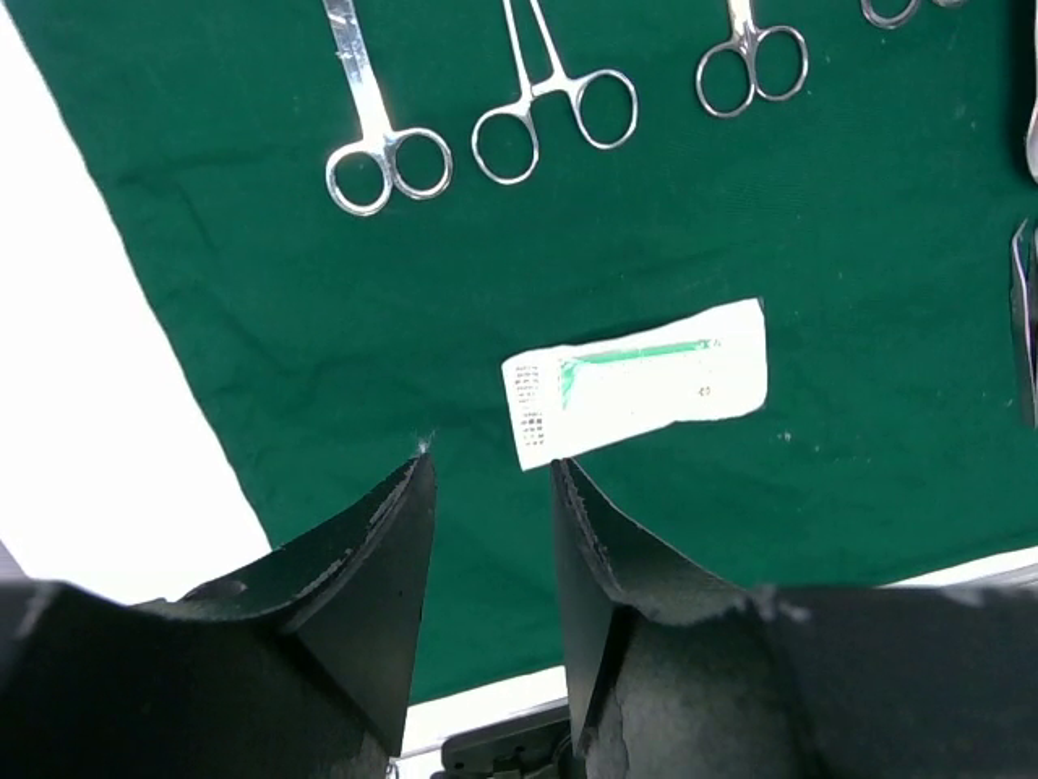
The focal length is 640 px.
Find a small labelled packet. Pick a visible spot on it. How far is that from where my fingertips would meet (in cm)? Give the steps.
Where the fingertips would meet: pixel (494, 470), depth ~ 14.9 cm
Small labelled packet: pixel (698, 369), depth ~ 31.1 cm
Forward = object depth - fingertip depth = 31.1 - 14.9 = 16.2 cm
Right of the fingertips ~ 9.4 cm
Down from the fingertips ~ -3.1 cm
Distance = sqrt(forward**2 + right**2 + down**2) = sqrt(16.2**2 + 9.4**2 + (-3.1)**2) = 19.0 cm
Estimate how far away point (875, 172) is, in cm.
28.6
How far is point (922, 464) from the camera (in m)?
0.348
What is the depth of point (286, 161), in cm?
26.1
